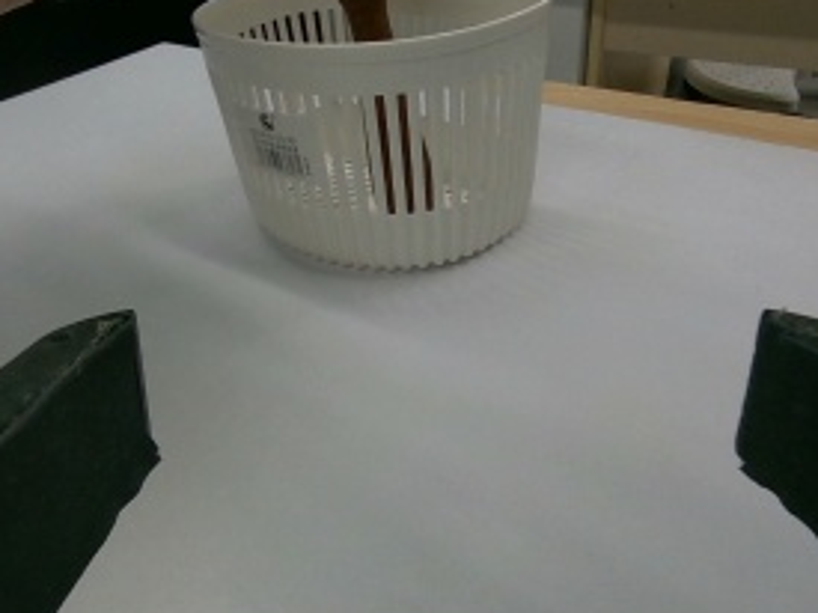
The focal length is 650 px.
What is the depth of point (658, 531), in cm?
17.6
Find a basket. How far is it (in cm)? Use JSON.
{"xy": [385, 129], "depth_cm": 24.5}
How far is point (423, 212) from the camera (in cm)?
26.8
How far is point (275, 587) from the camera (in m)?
0.174
